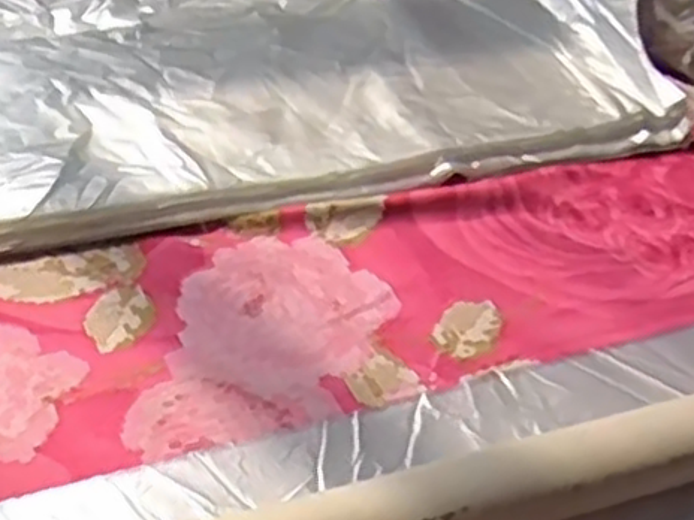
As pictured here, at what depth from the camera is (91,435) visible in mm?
430

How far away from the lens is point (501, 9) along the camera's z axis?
0.78 meters

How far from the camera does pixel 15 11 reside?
0.66 meters

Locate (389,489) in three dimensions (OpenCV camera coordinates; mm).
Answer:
(17, 98, 398)

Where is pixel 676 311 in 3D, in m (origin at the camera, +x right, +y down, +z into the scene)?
(0.188, 0.031, 0.570)

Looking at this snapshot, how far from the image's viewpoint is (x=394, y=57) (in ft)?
2.30

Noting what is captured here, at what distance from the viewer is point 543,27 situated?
76.3cm

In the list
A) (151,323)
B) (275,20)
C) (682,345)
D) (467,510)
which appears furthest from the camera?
(275,20)

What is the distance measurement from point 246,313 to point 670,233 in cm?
28.3

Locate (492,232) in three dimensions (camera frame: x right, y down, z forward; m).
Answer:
(0.089, -0.017, 0.595)

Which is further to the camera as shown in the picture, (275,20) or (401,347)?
(275,20)

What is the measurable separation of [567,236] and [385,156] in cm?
12.5

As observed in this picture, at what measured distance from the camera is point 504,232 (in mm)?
598

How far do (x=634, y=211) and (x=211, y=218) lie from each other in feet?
0.90

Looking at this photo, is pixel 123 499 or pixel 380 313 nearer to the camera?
pixel 123 499

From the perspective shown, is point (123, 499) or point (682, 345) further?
point (682, 345)

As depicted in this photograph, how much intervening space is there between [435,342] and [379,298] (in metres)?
0.04

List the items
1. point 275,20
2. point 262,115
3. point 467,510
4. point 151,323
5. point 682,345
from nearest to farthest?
point 467,510
point 151,323
point 682,345
point 262,115
point 275,20

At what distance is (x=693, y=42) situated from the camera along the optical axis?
751 millimetres

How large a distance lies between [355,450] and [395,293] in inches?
4.63

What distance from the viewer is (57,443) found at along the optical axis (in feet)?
1.39

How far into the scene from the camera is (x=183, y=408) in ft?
1.48

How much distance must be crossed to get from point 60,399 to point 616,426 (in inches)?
10.54
